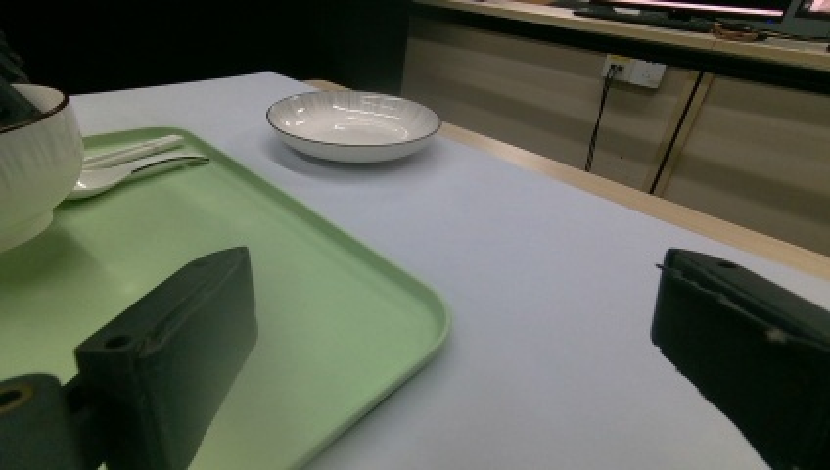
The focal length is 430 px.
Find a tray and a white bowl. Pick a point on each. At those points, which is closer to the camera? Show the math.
Tray: at (353, 320), depth ≈ 23.6 cm
White bowl: at (341, 126), depth ≈ 49.0 cm
Compare the depths: 23.6 < 49.0
Closer: tray
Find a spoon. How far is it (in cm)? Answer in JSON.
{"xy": [98, 181], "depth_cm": 32.5}
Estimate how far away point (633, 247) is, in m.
0.330
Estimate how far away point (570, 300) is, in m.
0.271
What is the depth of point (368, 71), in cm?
116.9
